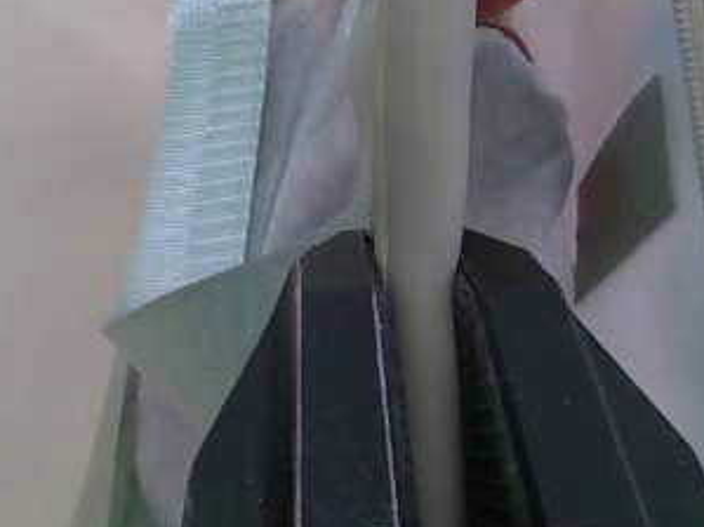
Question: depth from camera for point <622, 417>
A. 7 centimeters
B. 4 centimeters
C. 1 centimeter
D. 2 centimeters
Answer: A. 7 centimeters

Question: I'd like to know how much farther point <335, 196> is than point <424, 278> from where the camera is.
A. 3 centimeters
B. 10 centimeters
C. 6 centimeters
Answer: A. 3 centimeters

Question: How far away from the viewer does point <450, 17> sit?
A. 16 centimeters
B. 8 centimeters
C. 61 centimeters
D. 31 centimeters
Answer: B. 8 centimeters

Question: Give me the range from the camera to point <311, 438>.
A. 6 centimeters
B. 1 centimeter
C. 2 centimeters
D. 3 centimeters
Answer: A. 6 centimeters

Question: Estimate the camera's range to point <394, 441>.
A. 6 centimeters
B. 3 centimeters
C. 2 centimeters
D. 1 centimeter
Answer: A. 6 centimeters

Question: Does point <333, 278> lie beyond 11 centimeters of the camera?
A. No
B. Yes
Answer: A. No

